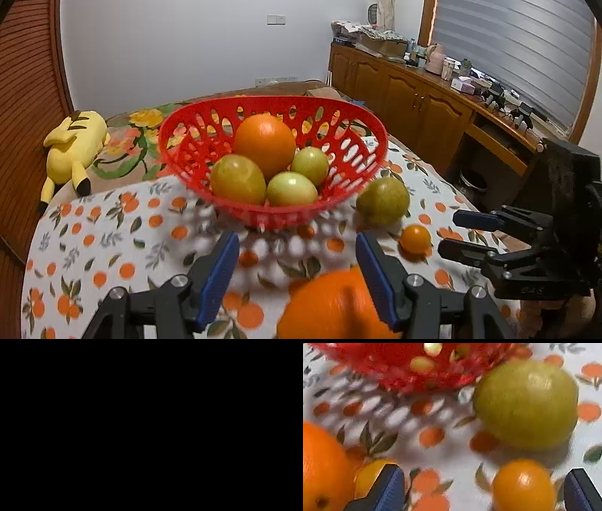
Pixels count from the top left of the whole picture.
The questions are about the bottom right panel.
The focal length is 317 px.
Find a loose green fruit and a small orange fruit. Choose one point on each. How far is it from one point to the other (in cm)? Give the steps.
Loose green fruit: pixel (526, 404), depth ≈ 18.2 cm
Small orange fruit: pixel (524, 493), depth ≈ 15.7 cm
Offset across the image ≈ 4.5 cm
Depth offset = 18.2 − 15.7 = 2.5 cm
Total distance = √(offset across the image² + depth offset²) = √(4.5² + 2.5²) = 5.1 cm
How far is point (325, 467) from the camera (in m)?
0.152
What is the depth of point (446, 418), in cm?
25.3
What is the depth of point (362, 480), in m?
0.183
